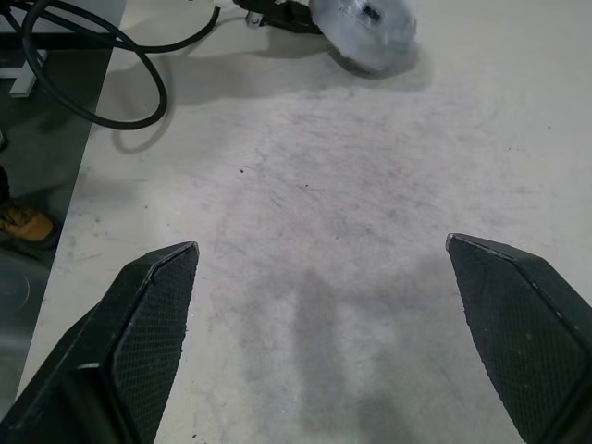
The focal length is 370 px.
Measured from the camera, the surface at [554, 284] is 3 in away.
Between the surface at [365, 328] and the surface at [530, 316], the nearer to the camera turns out to be the surface at [530, 316].
In this image, the depth of the surface at [113, 256] is roughly 8 in.
The picture puts the surface at [512, 138] at a depth of 10 in.
Between the surface at [379, 302] and the surface at [444, 423], the one more in the foreground is the surface at [444, 423].
